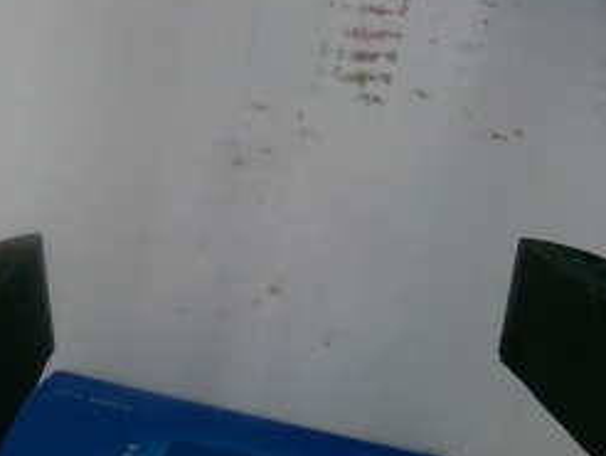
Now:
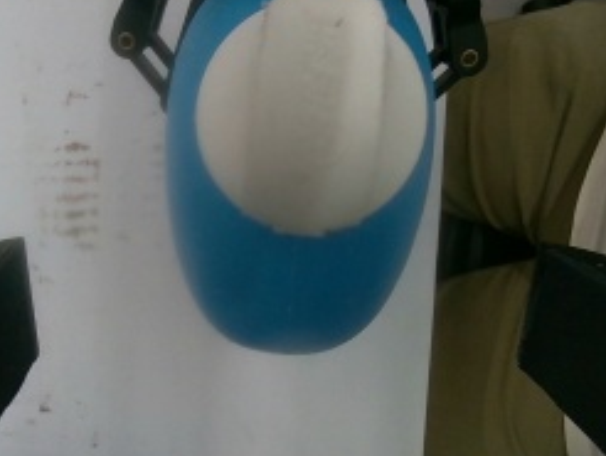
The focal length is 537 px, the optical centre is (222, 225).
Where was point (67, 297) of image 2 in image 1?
[333, 159]
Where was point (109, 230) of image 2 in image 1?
[406, 83]
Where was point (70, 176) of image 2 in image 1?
[369, 4]
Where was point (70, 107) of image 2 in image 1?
out of view
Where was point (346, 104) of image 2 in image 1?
moved
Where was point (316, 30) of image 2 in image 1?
moved
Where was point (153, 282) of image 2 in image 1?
[449, 158]
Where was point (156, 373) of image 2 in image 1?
[425, 271]
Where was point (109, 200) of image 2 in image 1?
[414, 44]
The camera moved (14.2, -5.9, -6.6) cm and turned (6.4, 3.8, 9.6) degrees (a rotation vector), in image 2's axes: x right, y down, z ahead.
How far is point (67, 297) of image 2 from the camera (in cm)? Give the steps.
Match in image 1: (333, 159)
Lens distortion: small
Corrected for the turn = (333, 159) rotated by (-6.4, -3.8, -9.6) degrees = (288, 205)
Parallax in x = 288 − 67 = 221 px
Pixels from centre = 288 − 222 = 66 px
Depth = (focal length × move right − pixels from centre × move ahead) / parallax = (537 × 14.2 − 66 × (-6.6)) / 221 = (7625.4 − (-435.6)) / 221 = 8061 / 221 = 36.5 cm
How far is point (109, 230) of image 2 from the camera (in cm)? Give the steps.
Match in image 1: (406, 83)
Lens distortion: small
Corrected for the turn = (406, 83) rotated by (-6.4, -3.8, -9.6) degrees = (343, 123)
Parallax in x = 343 − 109 = 234 px
Pixels from centre = 343 − 222 = 121 px
Depth = (focal length × move right − pixels from centre × move ahead) / parallax = (537 × 14.2 − 121 × (-6.6)) / 234 = (7625.4 − (-798.6)) / 234 = 8424 / 234 = 36.0 cm
